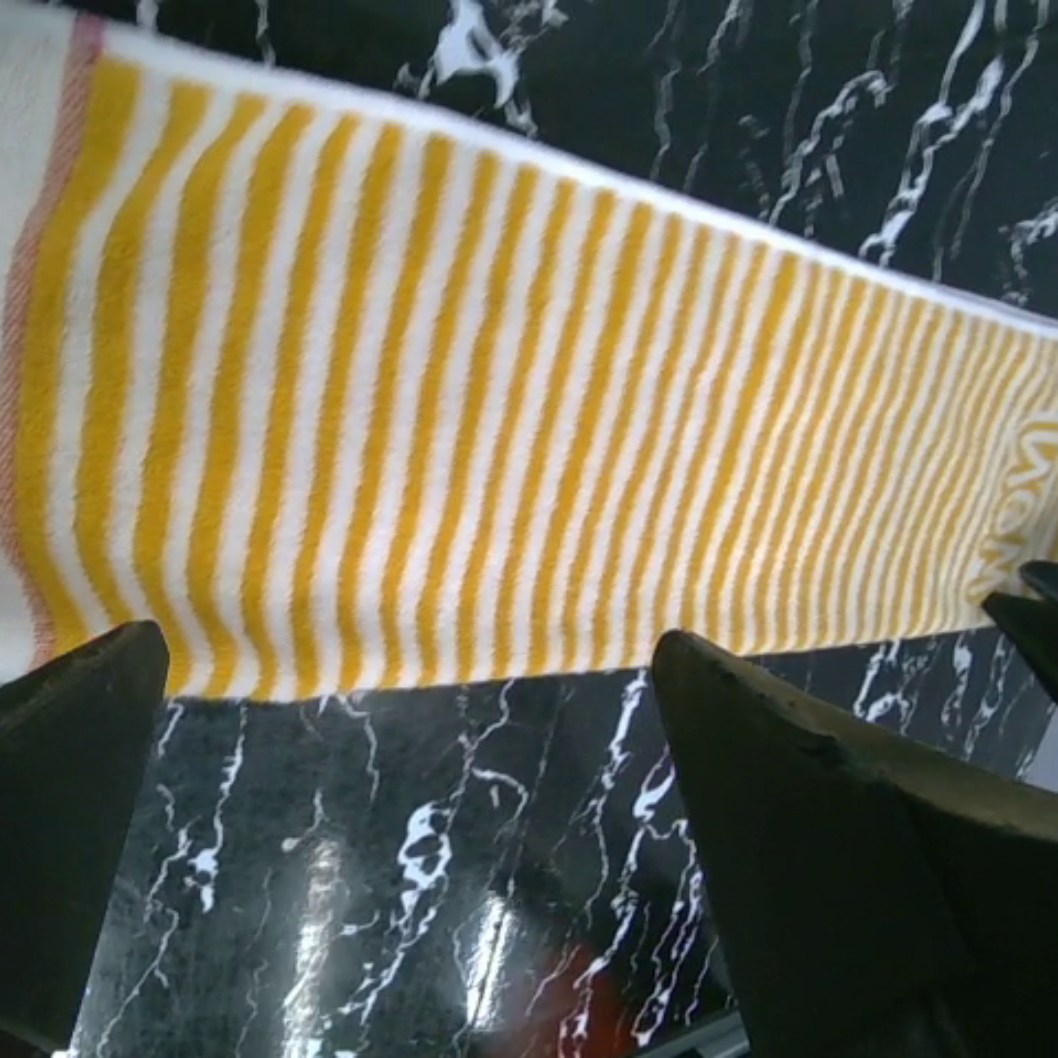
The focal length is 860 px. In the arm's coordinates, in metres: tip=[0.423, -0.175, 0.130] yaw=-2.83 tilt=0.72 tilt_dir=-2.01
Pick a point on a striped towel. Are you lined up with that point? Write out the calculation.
Striped towel: pixel (111, 325)
Spot straight below the gripper: (205, 482)
Error right in the image ≈ -0.021 m
Error up in the image ≈ 0.045 m
Image right, in the arm's axes = (cos(yaw), sin(yaw)) = (cos(-2.83), sin(-2.83)) = (-0.952, -0.307)
Image up, in the arm's axes = (-sin(yaw), cos(yaw)) = (0.307, -0.952)
Move = error right · image right + error up · image up = -0.021 · (-0.952, -0.307) + 0.045 · (0.307, -0.952) = (0.034, -0.036) m
New position = tip + move = (0.423, -0.175) + (0.034, -0.036) = (0.457, -0.211) m
Length of the move = √(0.034² + (-0.036)²) = 0.050 m
Lined up (within 0.02 m)? 0.050 ≥ 0.02, so no
